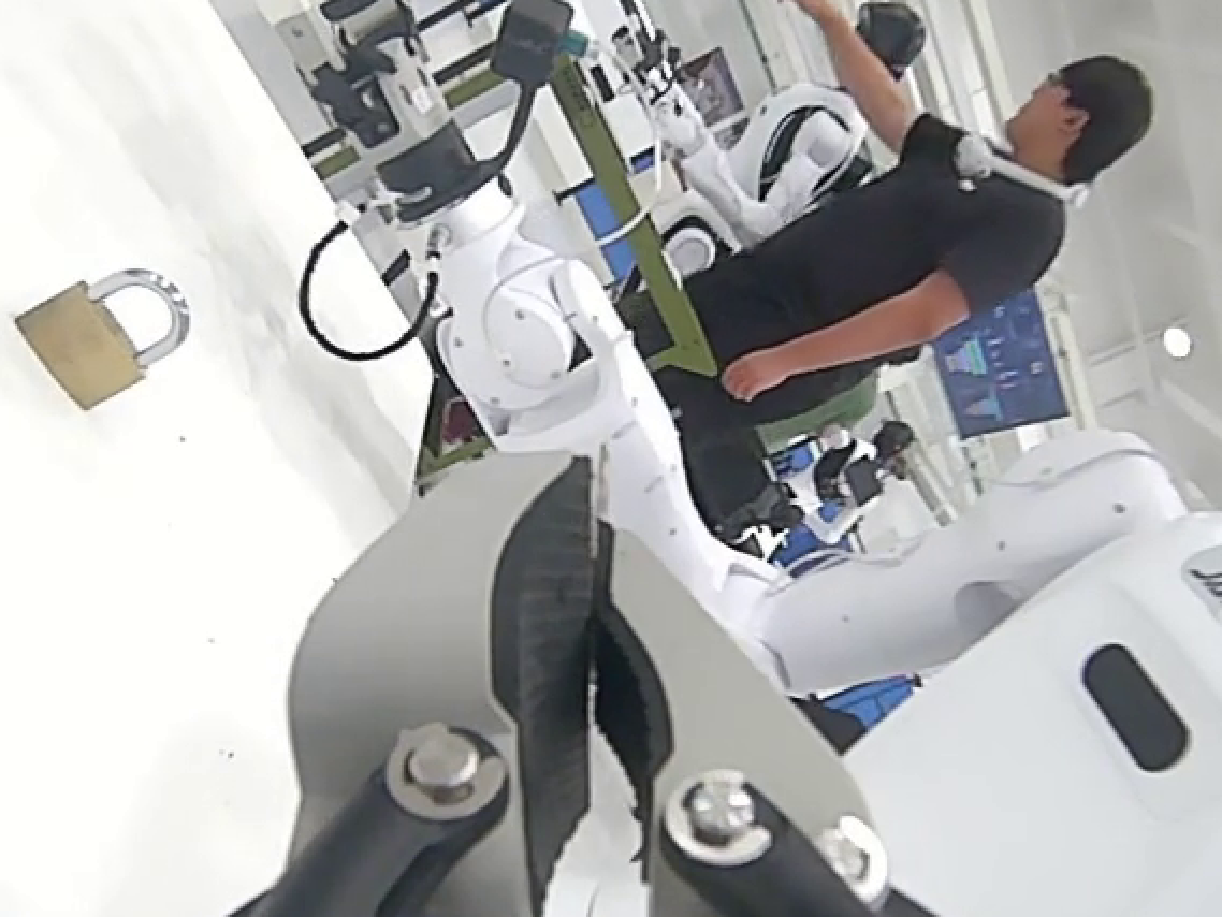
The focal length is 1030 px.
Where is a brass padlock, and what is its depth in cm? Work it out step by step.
Position in the image: (76, 340)
Edge pixels: (85, 285), (138, 378)
Span in pixels = sqrt((138 - 85)^2 + (378 - 285)^2) = 107 px
Real span: about 4.1 cm
Depth = focal length * real span / span in pixels = 1030 * 4.1 / 107 = 39.5 cm
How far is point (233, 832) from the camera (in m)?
0.406
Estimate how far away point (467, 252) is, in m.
0.610
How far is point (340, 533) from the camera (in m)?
0.603
